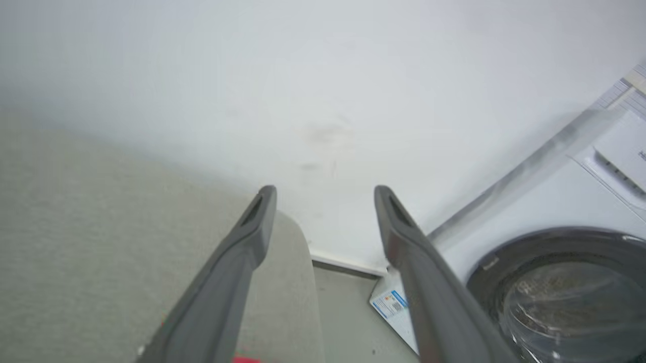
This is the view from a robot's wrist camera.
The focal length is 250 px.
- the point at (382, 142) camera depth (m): 0.600
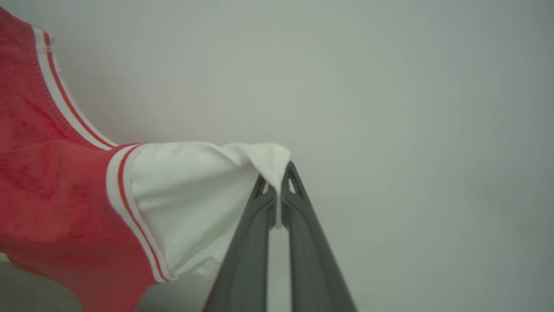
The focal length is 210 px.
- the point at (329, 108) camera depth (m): 0.268
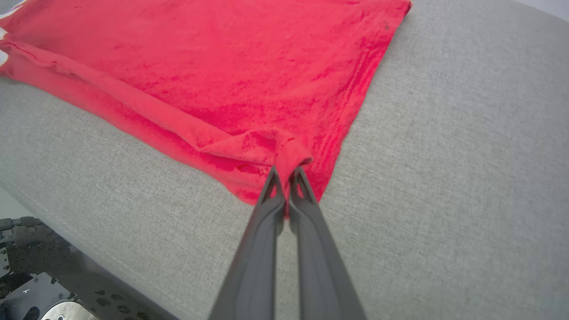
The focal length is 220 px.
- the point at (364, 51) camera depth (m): 0.203
